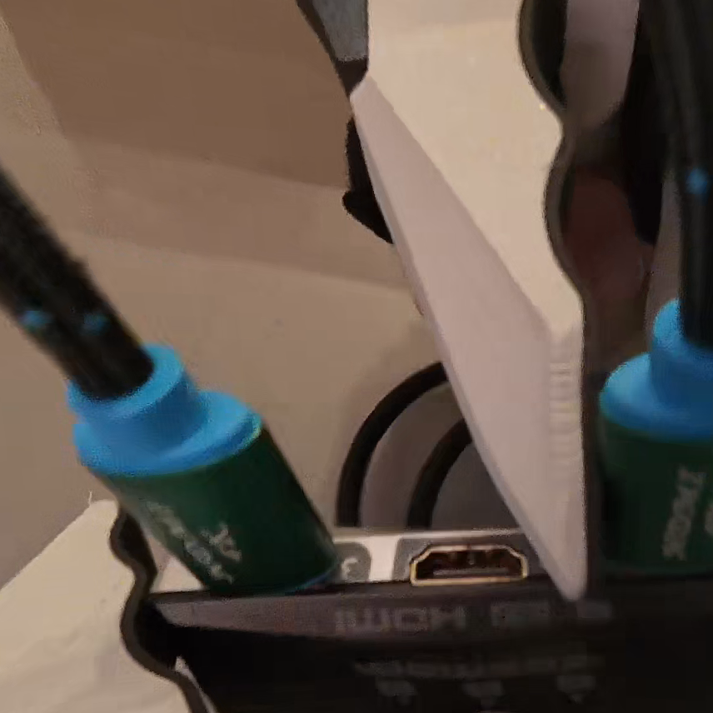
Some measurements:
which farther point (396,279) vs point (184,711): point (396,279)
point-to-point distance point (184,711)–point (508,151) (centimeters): 7.2
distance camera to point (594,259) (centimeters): 14.4
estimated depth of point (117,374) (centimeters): 6.2
